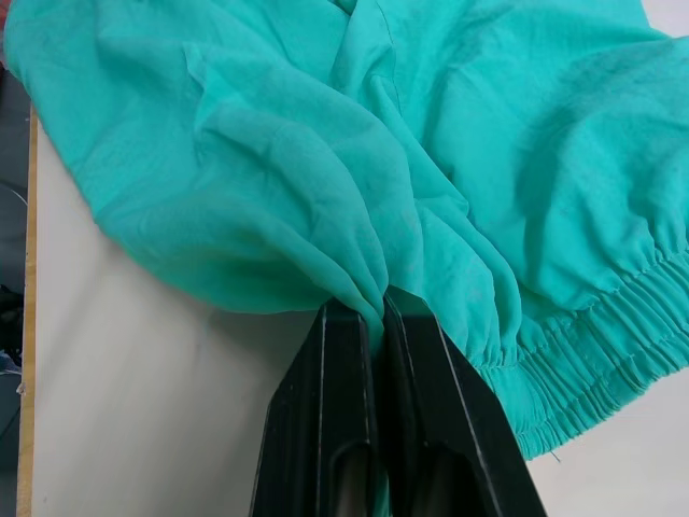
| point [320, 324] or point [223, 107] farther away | point [223, 107] |
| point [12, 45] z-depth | 16.7 cm |
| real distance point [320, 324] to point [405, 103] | 10.8 cm |
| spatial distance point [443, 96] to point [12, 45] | 17.4 cm |
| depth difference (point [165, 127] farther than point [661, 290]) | 4.8 cm |
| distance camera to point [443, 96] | 14.9 cm |
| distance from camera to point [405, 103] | 15.2 cm |
